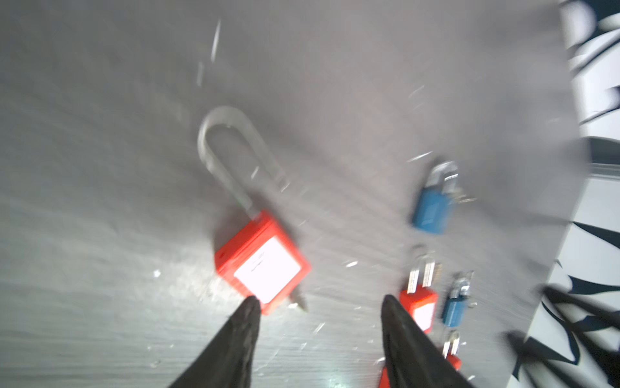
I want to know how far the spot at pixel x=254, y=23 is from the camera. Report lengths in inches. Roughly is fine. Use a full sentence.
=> The range from the camera to the spot at pixel x=254, y=23 is 5 inches.
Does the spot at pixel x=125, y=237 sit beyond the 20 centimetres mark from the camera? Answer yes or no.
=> no
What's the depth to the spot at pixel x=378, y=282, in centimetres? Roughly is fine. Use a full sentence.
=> The range from the camera to the spot at pixel x=378, y=282 is 22 centimetres.
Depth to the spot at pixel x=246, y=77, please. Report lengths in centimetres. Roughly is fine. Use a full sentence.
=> The camera sees the spot at pixel x=246, y=77 at a depth of 13 centimetres.
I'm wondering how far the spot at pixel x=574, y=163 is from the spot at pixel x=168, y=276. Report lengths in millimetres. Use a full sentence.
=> The distance separating the spot at pixel x=168, y=276 and the spot at pixel x=574, y=163 is roughly 794 millimetres.
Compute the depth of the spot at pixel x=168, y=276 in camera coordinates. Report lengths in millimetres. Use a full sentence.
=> From the lens, the spot at pixel x=168, y=276 is about 123 millimetres away.
